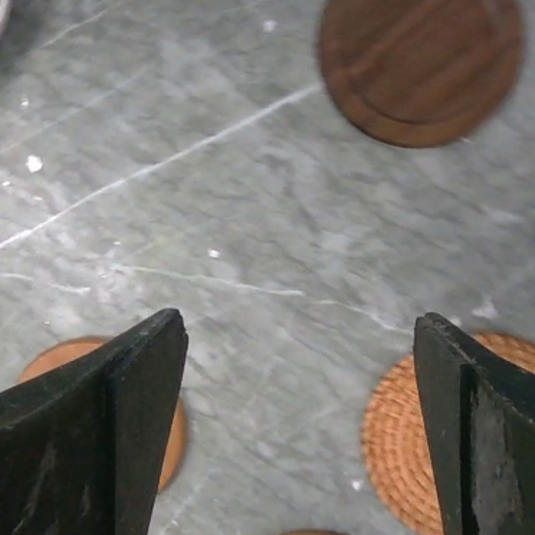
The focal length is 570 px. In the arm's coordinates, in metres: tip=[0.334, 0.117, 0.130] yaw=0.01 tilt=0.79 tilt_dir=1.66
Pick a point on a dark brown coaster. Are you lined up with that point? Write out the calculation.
Dark brown coaster: at (422, 23)
Going straight down, the gripper lands at: (334, 264)
Gap right in the image ~ 0.039 m
Gap up in the image ~ 0.108 m
Image right, in the arm's axes = (cos(yaw), sin(yaw)) = (cos(0.01), sin(0.01)) = (1.000, 0.010)
Image up, in the arm's axes = (-sin(yaw), cos(yaw)) = (-0.010, 1.000)
Move = gap right * image right + gap up * image up = 0.039 * (1.000, 0.010) + 0.108 * (-0.010, 1.000) = (0.038, 0.108) m
Target = tip + move = (0.334, 0.117) + (0.038, 0.108) = (0.372, 0.225) m
Distance to move = sqrt(0.038**2 + 0.108**2) = 0.114 m
Lined up (within 0.02 m)? 0.114 >= 0.02, so no
